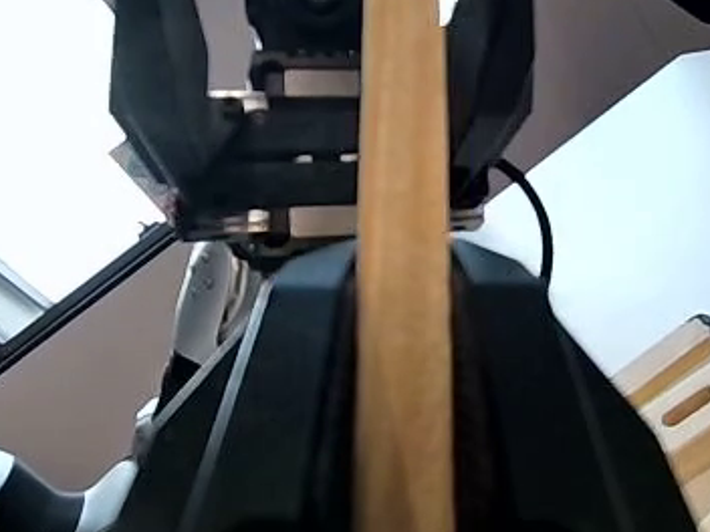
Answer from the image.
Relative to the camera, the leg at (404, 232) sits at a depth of 0.08 metres.
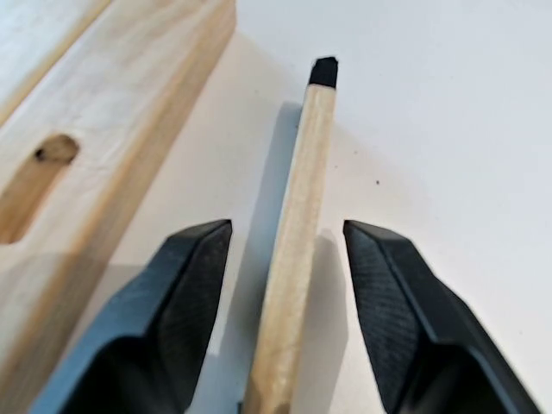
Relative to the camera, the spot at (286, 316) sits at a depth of 0.07 metres.
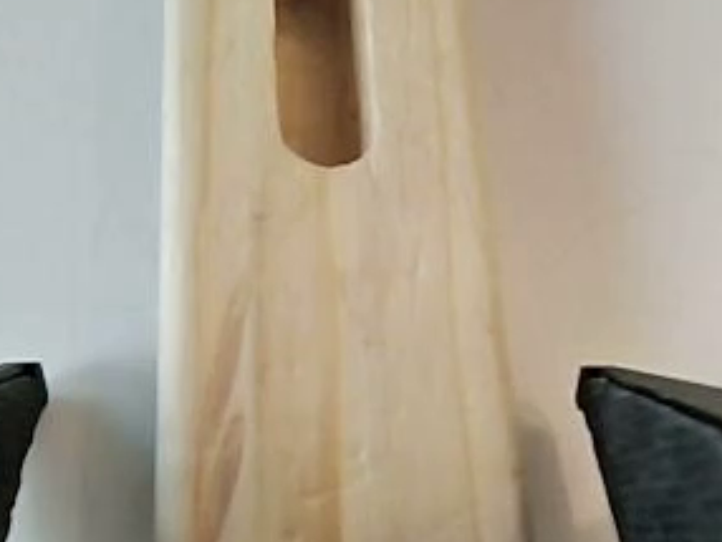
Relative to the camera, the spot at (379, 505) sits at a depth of 0.08 metres.
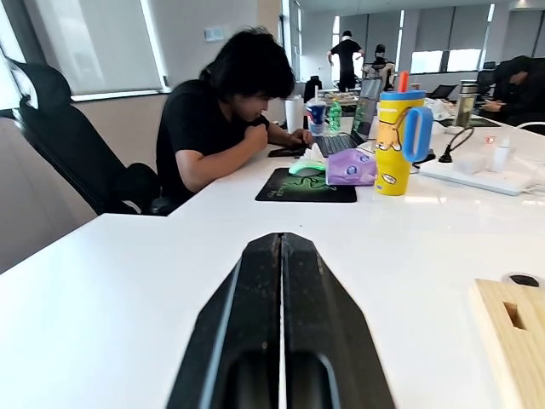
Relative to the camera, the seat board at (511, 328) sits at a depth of 0.24 metres.
